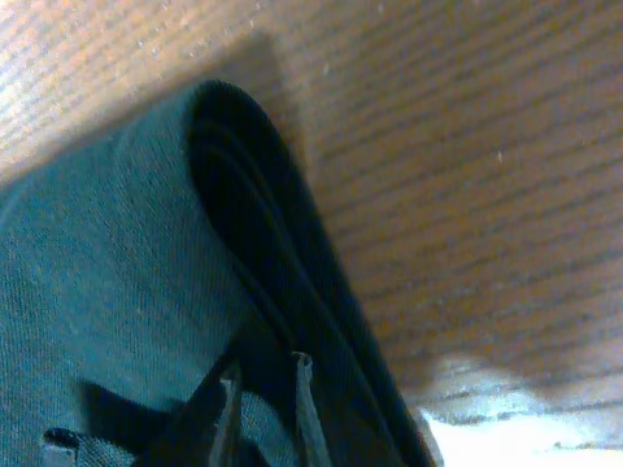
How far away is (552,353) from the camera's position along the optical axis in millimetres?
91

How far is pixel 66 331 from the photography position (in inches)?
4.02

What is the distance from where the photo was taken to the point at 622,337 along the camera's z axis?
87 mm

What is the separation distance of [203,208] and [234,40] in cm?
4.3

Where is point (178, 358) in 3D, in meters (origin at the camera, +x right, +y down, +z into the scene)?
(-0.031, 0.029, 0.095)

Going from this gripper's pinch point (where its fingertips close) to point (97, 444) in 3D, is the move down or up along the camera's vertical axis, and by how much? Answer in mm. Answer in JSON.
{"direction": "down", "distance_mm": 25}

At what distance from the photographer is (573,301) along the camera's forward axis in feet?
0.288

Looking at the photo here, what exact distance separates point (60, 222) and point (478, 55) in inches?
3.76

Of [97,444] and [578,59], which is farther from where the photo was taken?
[97,444]

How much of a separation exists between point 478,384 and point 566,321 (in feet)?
0.073

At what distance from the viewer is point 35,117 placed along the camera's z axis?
0.388 ft

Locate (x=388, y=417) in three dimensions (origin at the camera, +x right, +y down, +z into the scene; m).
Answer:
(0.017, 0.042, 0.098)

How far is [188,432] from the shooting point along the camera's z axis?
0.193 ft

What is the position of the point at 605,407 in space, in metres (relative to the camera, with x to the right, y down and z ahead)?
(0.058, 0.035, 0.090)

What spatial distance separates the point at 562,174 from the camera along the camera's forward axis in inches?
3.33

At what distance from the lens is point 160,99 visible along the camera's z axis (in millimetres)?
106

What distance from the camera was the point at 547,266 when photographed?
8.8 centimetres

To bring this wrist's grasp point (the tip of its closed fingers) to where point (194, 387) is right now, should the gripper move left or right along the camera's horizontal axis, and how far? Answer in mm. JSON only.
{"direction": "left", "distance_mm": 18}

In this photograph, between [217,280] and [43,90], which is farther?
[43,90]

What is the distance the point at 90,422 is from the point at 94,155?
0.076 metres

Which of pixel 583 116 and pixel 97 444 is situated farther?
pixel 97 444

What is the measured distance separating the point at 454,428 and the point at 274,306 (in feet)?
0.163

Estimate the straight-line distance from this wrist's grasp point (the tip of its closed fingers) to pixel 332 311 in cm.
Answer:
2.2

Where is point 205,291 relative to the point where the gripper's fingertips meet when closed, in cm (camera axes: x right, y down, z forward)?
(-1.2, -2.2, -0.7)
